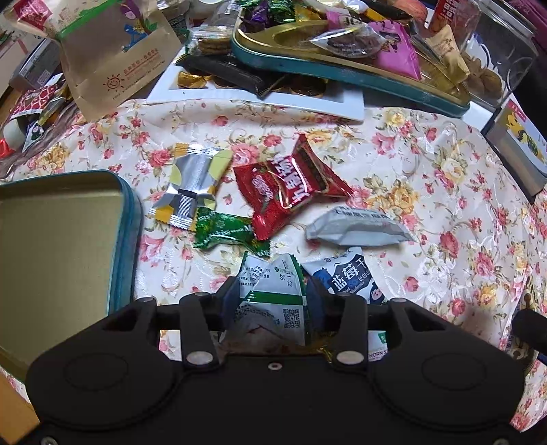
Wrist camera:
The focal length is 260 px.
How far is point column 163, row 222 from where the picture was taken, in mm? 189 mm
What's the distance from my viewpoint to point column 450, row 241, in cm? 18.2 cm
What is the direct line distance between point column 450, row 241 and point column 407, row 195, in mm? 56 mm
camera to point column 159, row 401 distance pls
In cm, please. 4.1 cm
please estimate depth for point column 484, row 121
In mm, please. 249 mm
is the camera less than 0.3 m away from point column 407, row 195 Yep
